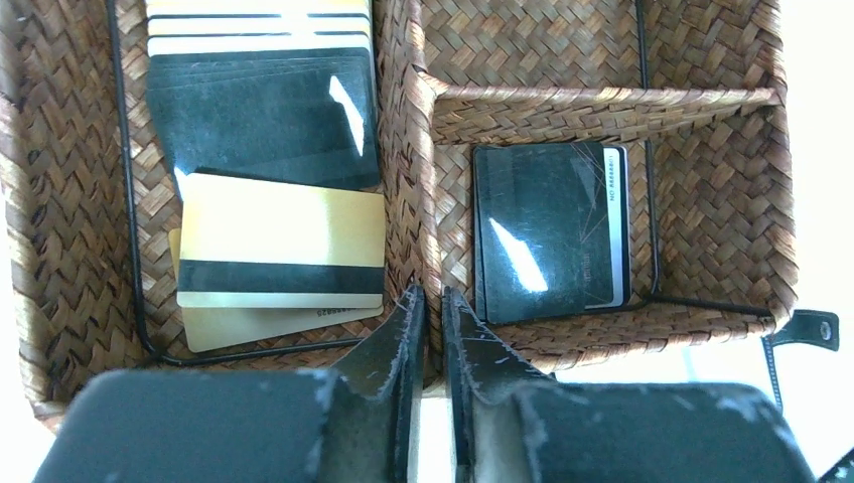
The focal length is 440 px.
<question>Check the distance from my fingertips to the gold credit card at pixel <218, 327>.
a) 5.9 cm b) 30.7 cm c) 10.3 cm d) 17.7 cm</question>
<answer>c</answer>
